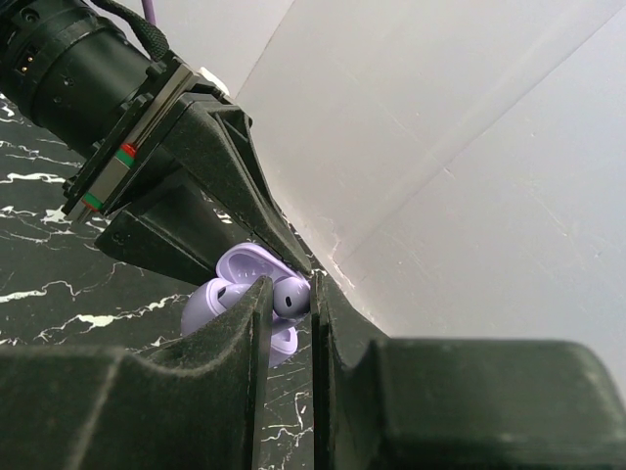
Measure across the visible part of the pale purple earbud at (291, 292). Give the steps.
Actual size ≈ 1.6 cm
Opposite edges: (291, 277), (291, 318)
Size in the image = 318 - 277 = 41 px
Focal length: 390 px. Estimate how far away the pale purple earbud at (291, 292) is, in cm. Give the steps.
Distance = focal length × actual size / size in the image = 390 × 1.6 / 41 = 15.2 cm
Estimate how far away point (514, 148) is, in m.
0.496
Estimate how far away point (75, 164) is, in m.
0.438
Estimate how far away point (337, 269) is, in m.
0.644
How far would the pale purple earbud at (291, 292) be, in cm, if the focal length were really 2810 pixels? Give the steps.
Distance = focal length × actual size / size in the image = 2810 × 1.6 / 41 = 109.7 cm
